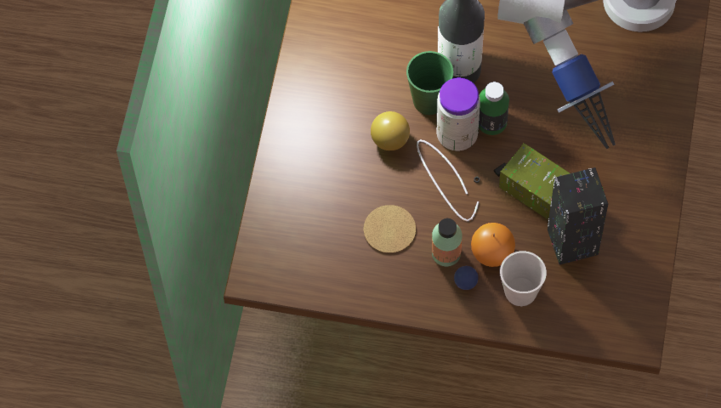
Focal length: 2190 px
distance camera to the ball at pixel (466, 277)	3.58 metres
distance camera to the box at pixel (530, 178)	3.63 metres
distance camera to the jar at pixel (457, 114)	3.61 metres
distance camera to the point at (240, 81)	4.06 metres
